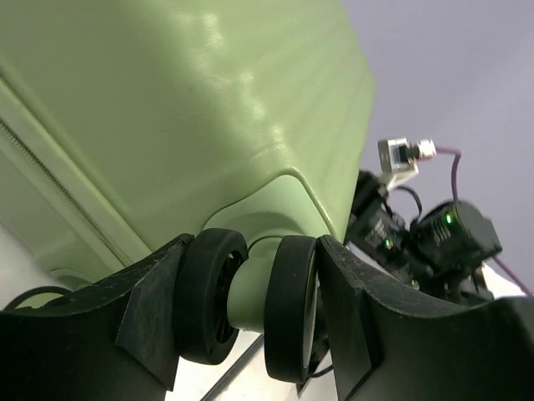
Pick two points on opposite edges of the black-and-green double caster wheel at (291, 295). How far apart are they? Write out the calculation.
True size ≈ 5.1 cm
Opposite edges: (283, 380), (298, 236)
Size in pixels = sqrt((298 - 283)^2 + (380 - 236)^2) = 145 px
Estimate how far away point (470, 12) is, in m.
0.622
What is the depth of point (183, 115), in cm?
15.0
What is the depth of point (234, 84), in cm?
15.3
